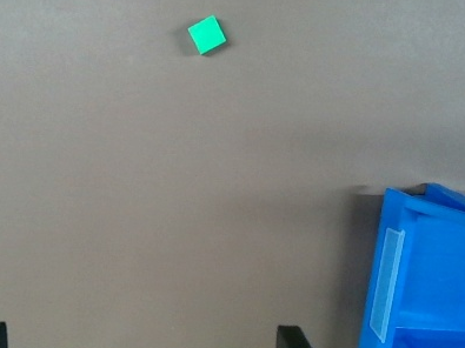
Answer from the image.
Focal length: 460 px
with the green cube seen at x=207, y=35 as reference, is the blue bin seen at x=453, y=329 up or down in the image
down
Is the green cube seen at x=207, y=35 on the right-hand or left-hand side of the blue bin seen at x=453, y=329 in this picture?
left
The gripper's maximum opening is 6 cm. Is the green cube seen at x=207, y=35 too wide to go between the fingers?
no
